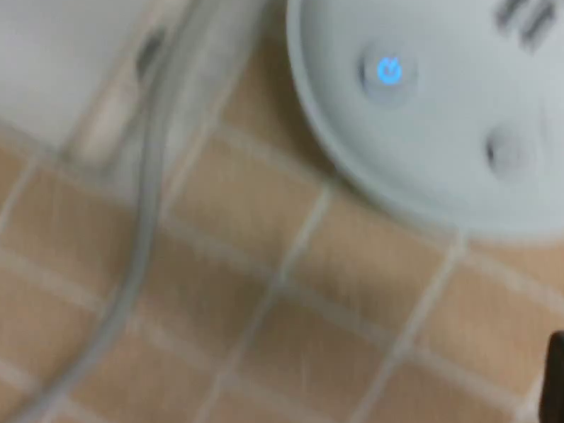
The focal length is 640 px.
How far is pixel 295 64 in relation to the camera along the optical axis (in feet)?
0.630

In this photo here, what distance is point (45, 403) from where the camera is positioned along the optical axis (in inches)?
9.71

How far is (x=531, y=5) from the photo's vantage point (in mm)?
173

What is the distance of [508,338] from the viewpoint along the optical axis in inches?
8.41

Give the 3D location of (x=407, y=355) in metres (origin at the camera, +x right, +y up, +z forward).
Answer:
(0.044, -0.050, 0.221)

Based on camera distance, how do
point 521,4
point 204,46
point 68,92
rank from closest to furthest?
point 521,4 → point 68,92 → point 204,46

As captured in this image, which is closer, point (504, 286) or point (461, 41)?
point (461, 41)

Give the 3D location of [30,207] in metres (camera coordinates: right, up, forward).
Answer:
(-0.087, 0.001, 0.239)

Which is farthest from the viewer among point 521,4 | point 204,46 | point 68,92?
point 204,46

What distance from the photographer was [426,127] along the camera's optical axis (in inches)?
7.16

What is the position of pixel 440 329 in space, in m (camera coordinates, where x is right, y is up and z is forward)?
(0.055, -0.041, 0.218)

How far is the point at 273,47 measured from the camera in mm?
218

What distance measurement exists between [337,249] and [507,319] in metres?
0.063

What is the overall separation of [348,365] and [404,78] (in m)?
0.103

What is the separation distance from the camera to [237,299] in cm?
23.0

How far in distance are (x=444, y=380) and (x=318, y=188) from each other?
80mm

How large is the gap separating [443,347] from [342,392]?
0.039 meters

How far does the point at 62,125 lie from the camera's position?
0.195 m

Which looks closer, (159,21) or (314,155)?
(159,21)

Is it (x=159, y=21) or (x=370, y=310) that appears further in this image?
(x=370, y=310)

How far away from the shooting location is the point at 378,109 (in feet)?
0.604
